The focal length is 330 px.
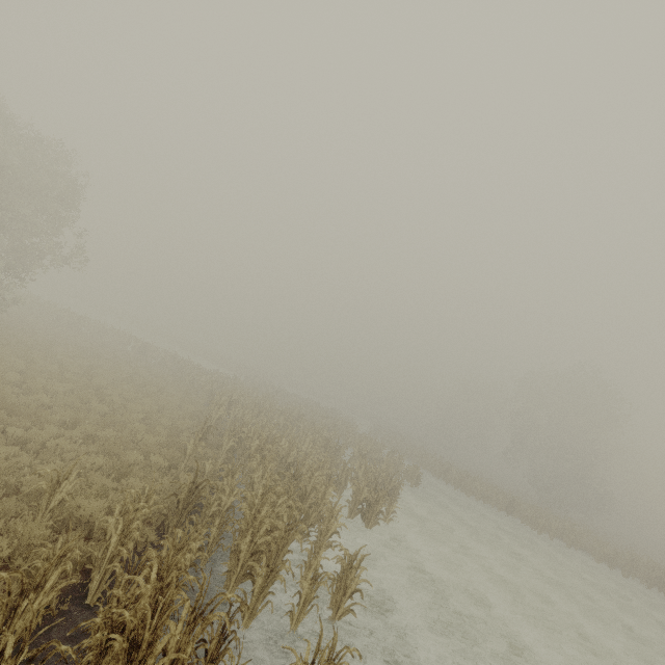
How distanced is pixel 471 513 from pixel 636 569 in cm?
1278

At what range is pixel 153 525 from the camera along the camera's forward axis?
26.8 ft

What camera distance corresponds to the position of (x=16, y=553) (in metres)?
5.38

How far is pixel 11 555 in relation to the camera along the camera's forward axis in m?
5.61

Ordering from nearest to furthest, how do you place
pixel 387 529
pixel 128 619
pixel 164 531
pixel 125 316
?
pixel 128 619 < pixel 164 531 < pixel 387 529 < pixel 125 316

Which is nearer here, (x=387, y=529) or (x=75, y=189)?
(x=387, y=529)

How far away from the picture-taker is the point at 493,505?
98.0 ft

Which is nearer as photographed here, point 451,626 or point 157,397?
point 451,626

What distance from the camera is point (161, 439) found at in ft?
41.3

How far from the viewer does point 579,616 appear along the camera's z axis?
14.3 meters

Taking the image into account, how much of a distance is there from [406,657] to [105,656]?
6918 mm

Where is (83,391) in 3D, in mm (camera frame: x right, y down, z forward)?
(-10952, 2584, 14633)

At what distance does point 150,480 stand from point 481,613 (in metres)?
11.6

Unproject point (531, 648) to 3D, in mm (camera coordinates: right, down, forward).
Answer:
(6209, 9872, 10375)

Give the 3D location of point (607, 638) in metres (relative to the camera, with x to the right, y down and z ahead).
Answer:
(11.02, 12.27, 13.34)

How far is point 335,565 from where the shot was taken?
10203 mm

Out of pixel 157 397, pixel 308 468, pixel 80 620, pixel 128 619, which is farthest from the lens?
pixel 157 397

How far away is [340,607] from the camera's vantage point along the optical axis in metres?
7.69

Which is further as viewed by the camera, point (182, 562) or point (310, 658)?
point (310, 658)
